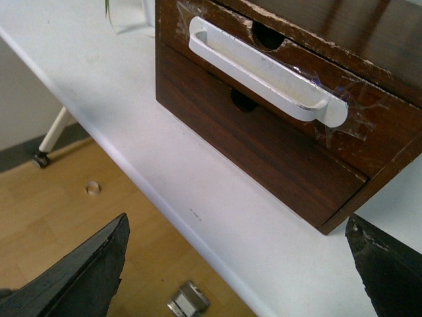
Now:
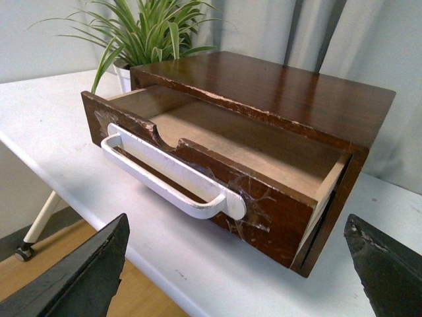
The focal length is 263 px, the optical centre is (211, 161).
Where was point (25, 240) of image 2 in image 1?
[40, 149]
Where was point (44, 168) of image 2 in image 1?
[53, 79]
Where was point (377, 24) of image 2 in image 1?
out of view
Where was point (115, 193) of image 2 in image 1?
[130, 117]
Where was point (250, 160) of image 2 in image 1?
hidden
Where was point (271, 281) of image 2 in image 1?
[289, 233]
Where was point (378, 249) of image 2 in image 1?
on the gripper
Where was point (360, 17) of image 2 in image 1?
out of view
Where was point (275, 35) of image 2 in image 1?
out of view
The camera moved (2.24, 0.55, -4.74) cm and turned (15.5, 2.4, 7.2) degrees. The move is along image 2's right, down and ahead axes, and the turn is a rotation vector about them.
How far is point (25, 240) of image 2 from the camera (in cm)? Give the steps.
Same point in image 1: (40, 149)
Lens distortion: small
With the camera's turn undone = (40, 149) rotated by (-15.5, -2.4, -7.2) degrees = (22, 246)
Disparity in y = 246 − 240 = 6 px, too small to triangulate
Depth ≈ 119.3 cm
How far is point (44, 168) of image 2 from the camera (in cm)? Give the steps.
Same point in image 1: (53, 79)
Lens distortion: small
With the camera's turn undone = (53, 79) rotated by (-15.5, -2.4, -7.2) degrees = (39, 172)
Disparity in x = 39 − 44 = -5 px, too small to triangulate
Depth ≈ 52.6 cm
